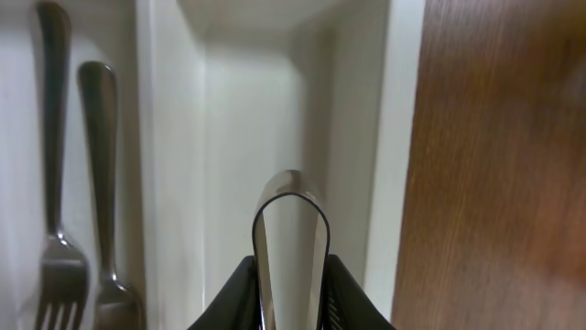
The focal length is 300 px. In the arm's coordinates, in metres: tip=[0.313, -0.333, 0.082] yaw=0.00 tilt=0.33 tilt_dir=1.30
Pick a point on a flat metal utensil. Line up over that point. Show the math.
Flat metal utensil: pixel (288, 243)
Where the gripper would land: (280, 204)
Error right in the picture ≈ 0.005 m
Error up in the picture ≈ -0.025 m
Picture right, in the arm's axes = (cos(yaw), sin(yaw)) = (cos(0.00), sin(0.00)) = (1.000, 0.000)
Picture up, in the arm's axes = (-sin(yaw), cos(yaw)) = (0.000, 1.000)
Move = error right × picture right + error up × picture up = 0.005 × (1.000, 0.000) + (-0.025) × (0.000, 1.000) = (0.005, -0.025) m
New position = tip + move = (0.313, -0.333) + (0.005, -0.025) = (0.318, -0.358) m
Length of the move = √(0.005² + (-0.025)²) = 0.025 m
Lined up before moving (within 0.02 m)? 0.025 ≥ 0.02, so no
